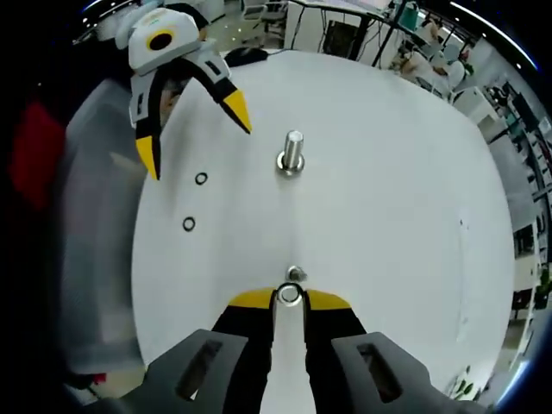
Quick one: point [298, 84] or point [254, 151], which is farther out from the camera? Point [298, 84]
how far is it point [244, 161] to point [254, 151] 0.021 m
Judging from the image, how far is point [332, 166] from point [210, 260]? 0.203 m
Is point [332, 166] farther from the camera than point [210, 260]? Yes
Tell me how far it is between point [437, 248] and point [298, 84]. 0.401 m
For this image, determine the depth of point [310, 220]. 0.223 m
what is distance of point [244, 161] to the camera 0.241 m
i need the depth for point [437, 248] 0.222 m
